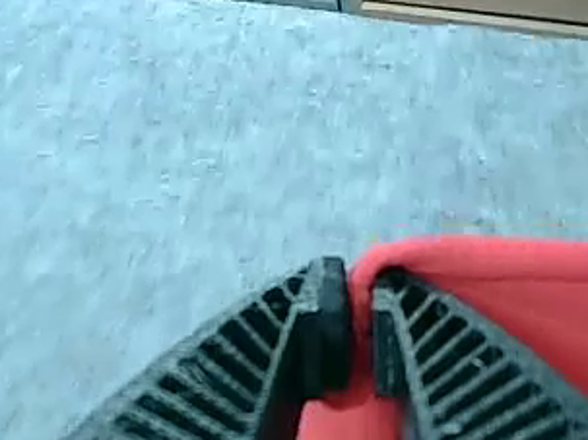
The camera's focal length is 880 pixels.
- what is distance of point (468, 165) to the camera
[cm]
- about 31.7 centimetres
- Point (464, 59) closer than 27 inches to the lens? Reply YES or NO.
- YES
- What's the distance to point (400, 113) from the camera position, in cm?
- about 34.3 centimetres
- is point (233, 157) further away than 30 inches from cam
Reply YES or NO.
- NO
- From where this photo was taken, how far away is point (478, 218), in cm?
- about 30.3 centimetres
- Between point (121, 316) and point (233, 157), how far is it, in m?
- about 0.077 metres
